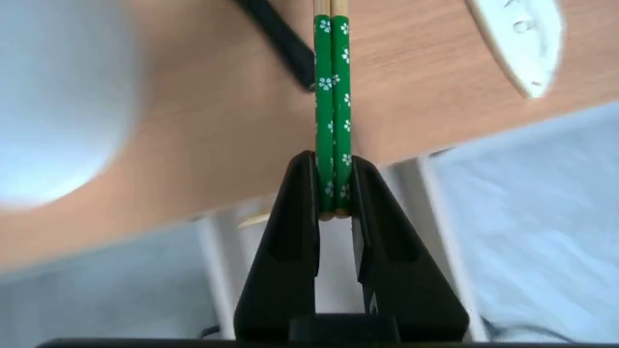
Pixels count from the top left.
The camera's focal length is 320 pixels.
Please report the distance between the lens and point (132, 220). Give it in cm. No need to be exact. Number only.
21
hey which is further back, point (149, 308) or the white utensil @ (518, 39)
point (149, 308)
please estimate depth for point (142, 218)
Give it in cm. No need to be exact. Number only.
21
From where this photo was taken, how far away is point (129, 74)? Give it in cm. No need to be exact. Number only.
22
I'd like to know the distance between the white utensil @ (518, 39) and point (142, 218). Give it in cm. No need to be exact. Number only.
27
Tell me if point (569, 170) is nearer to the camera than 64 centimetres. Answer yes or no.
No
